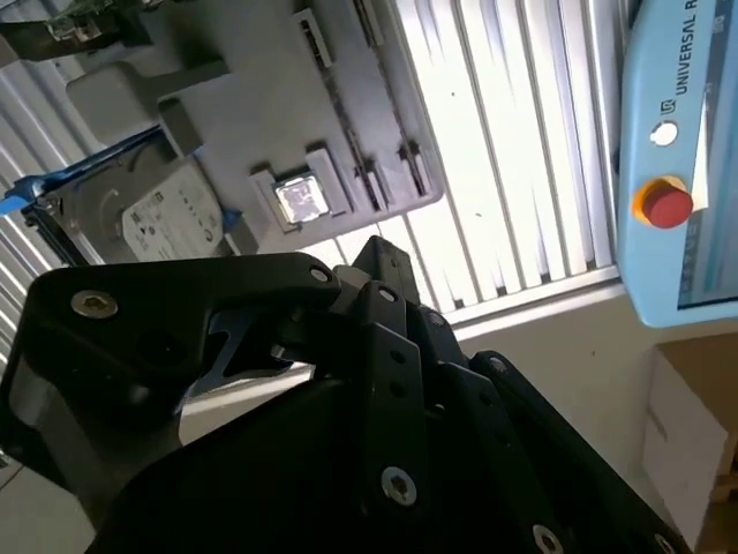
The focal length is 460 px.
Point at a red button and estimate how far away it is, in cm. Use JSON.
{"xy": [665, 204], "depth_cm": 31.2}
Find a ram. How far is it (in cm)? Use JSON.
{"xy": [75, 23], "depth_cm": 24.0}
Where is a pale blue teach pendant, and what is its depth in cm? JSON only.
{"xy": [675, 151], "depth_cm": 31.2}
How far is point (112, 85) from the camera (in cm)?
19.6
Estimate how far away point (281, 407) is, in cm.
7.6
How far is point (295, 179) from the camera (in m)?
0.34
